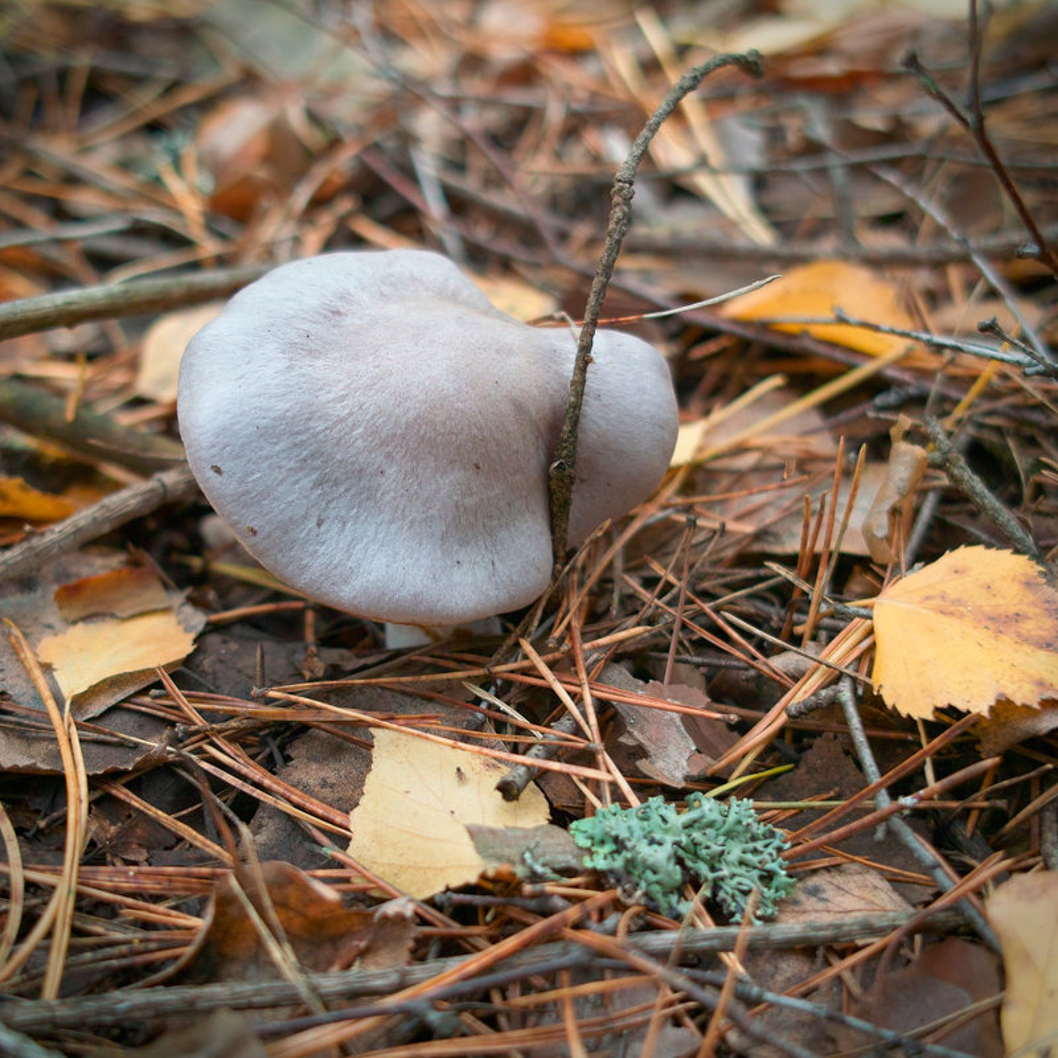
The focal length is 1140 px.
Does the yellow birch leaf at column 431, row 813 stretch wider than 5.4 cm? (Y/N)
N
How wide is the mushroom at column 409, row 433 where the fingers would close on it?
approx. 8.2 cm
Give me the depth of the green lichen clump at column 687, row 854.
approx. 17.1 cm
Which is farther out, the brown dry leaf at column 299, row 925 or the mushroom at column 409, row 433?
the mushroom
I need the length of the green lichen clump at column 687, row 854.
approx. 3.2 cm
